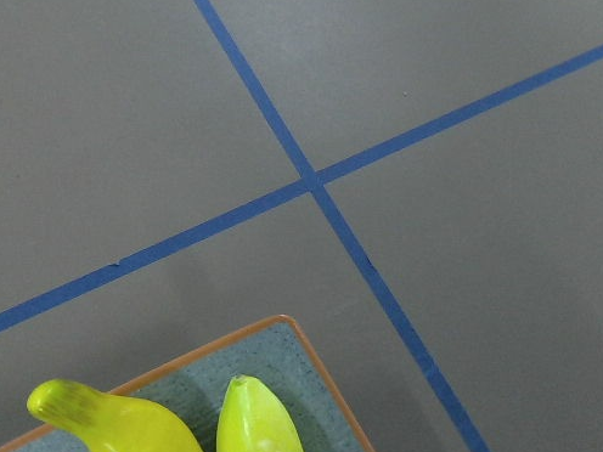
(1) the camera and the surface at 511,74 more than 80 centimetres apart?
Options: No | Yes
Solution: No
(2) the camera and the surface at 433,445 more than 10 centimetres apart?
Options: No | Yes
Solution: Yes
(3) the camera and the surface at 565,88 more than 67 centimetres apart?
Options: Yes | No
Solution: No
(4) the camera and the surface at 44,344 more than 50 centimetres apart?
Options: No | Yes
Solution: No
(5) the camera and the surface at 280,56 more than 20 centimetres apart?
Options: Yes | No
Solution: Yes
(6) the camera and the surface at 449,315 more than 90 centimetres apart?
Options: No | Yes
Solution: No
